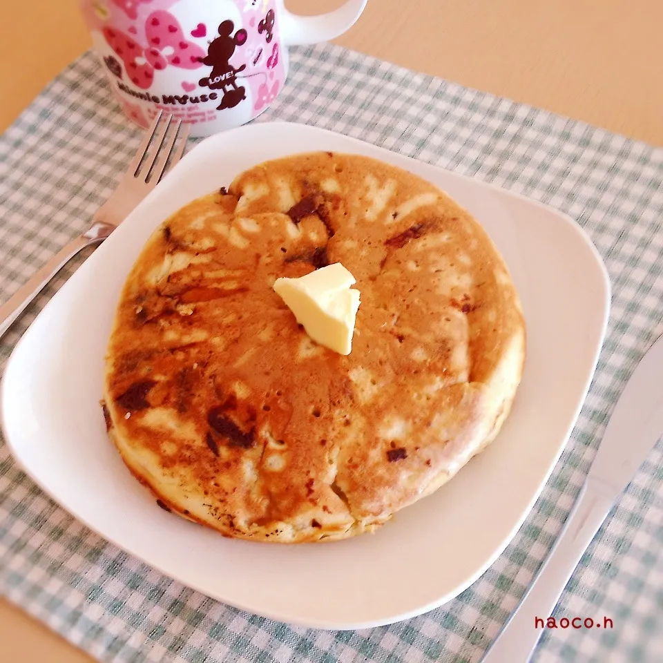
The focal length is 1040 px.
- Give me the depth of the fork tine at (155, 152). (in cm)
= 48.8
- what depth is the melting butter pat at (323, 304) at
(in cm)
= 37.8
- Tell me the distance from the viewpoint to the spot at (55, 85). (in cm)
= 54.7
